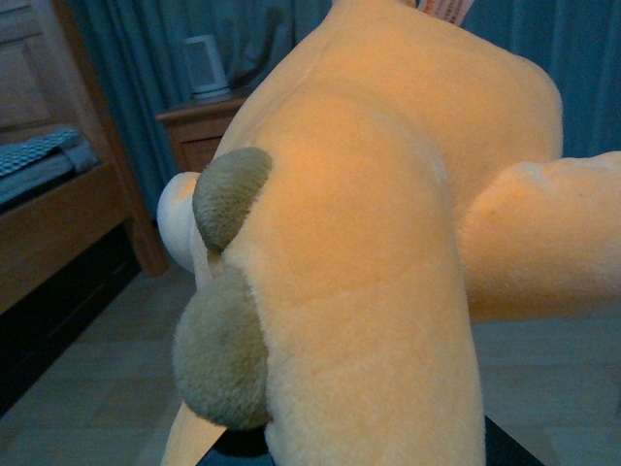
Find the distance between the point at (539, 224) and the camera. Round it. Write numbers in words. Four inches
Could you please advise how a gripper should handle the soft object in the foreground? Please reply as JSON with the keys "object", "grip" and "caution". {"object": "plush toy", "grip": "close gently around a thick, padded part", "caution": "avoid pulling on the seams or the attached rounded parts"}
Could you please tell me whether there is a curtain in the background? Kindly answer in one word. Yes
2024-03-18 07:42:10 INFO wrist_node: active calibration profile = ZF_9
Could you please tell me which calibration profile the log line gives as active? The active profile is ZF_9.
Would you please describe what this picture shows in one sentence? A large, soft yellow-orange plush toy with grey-green and white rounded parts fills the view in a dim room with wooden furniture, a light-coloured floor and blue-green curtains.
